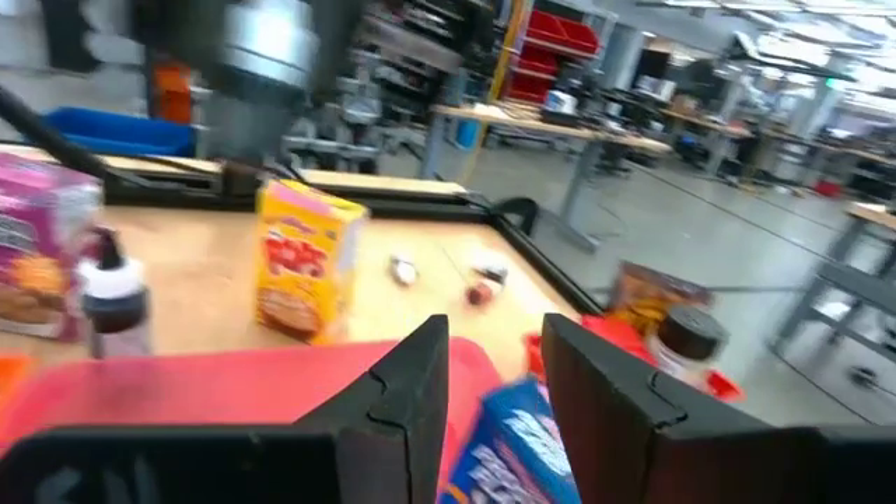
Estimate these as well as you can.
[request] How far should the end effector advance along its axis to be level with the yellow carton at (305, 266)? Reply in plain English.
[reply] The gripper's remaining advance to be level with the yellow carton at (305, 266) is 23.4 centimeters.
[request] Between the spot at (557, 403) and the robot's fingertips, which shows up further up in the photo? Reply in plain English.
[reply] In the photo, the robot's fingertips appear further up.
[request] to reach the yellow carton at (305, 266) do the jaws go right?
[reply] no
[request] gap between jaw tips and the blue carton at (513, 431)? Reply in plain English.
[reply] The Euclidean distance from the gripper fingertips to the blue carton at (513, 431) is 9.1 centimeters.
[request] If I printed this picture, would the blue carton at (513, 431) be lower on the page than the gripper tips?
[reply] Yes.
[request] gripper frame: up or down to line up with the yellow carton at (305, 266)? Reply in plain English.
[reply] In the end effector's frame, the vertical direction toward the yellow carton at (305, 266) is down.
